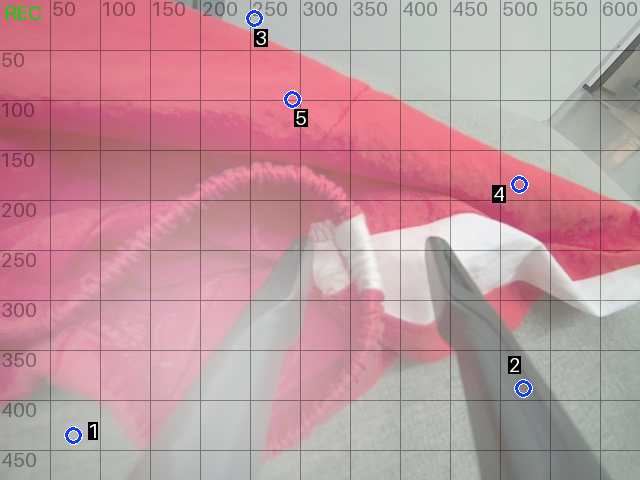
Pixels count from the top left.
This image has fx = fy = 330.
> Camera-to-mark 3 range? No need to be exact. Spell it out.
Fifty-one centimetres.
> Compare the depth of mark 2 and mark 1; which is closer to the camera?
Mark 2.
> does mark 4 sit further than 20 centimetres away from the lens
No.
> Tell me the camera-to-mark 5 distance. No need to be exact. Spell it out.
Ten centimetres.
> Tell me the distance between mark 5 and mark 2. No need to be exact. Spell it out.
Ten centimetres.
